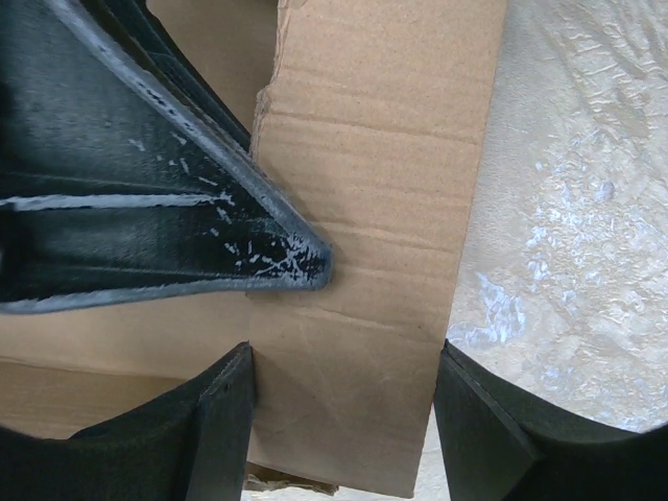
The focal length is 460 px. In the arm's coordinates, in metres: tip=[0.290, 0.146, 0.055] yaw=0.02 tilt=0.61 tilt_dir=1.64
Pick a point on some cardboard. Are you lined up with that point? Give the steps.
Cardboard: pixel (372, 106)
Going straight down, the gripper lands at: (346, 336)
Gap right in the picture ≈ 0.008 m
Gap up in the picture ≈ 0.070 m
Picture right, in the arm's axes = (cos(yaw), sin(yaw)) = (cos(0.02), sin(0.02)) = (1.000, 0.020)
Picture up, in the arm's axes = (-sin(yaw), cos(yaw)) = (-0.020, 1.000)
Move = gap right · picture right + gap up · picture up = 0.008 · (1.000, 0.020) + 0.070 · (-0.020, 1.000) = (0.007, 0.070) m
Goal = tip + move = (0.290, 0.146) + (0.007, 0.070) = (0.297, 0.216) m
Distance to move = √(0.007² + 0.070²) = 0.070 m
Lined up (within 0.02 m)? 0.070 ≥ 0.02, so no
